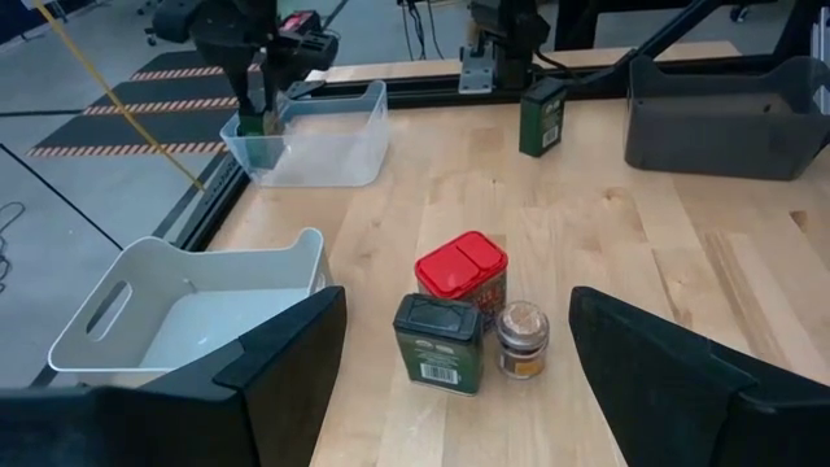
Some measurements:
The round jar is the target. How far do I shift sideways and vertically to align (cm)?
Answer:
right by 6.4 cm and down by 10.8 cm
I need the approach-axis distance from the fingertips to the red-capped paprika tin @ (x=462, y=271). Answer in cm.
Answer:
19.2 cm
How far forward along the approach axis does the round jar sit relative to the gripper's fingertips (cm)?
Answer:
16.3 cm
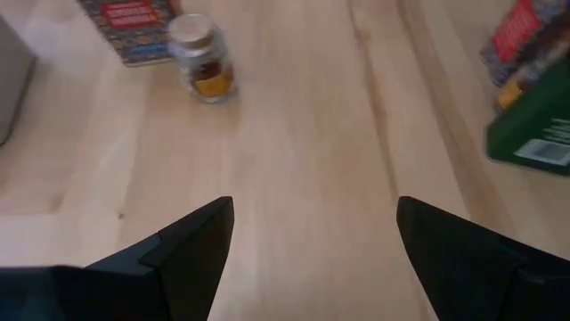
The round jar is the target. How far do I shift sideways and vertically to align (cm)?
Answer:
left by 7.1 cm and up by 6.4 cm
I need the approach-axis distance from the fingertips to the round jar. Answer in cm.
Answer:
11.1 cm
